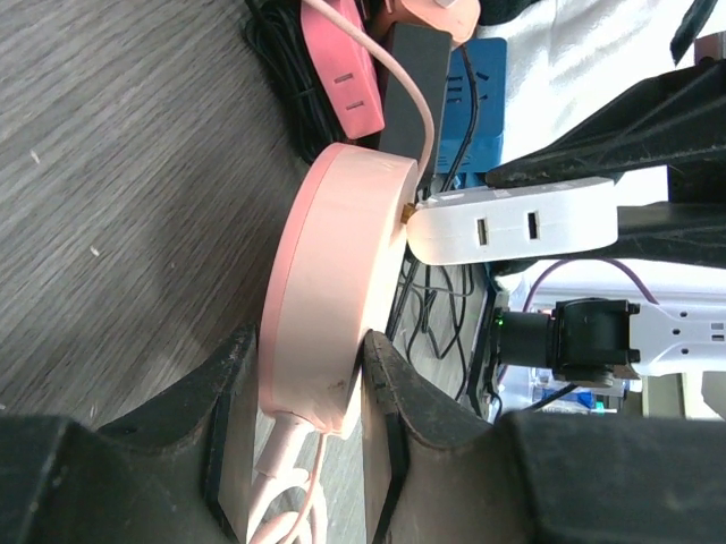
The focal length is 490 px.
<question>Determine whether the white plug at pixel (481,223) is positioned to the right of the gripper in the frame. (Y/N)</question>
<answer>Y.</answer>
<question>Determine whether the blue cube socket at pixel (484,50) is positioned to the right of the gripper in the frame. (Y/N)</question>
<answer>Y.</answer>
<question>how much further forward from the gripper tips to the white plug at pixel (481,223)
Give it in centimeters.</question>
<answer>1.3 cm.</answer>
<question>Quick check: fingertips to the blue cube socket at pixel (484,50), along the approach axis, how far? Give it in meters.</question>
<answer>0.187 m.</answer>
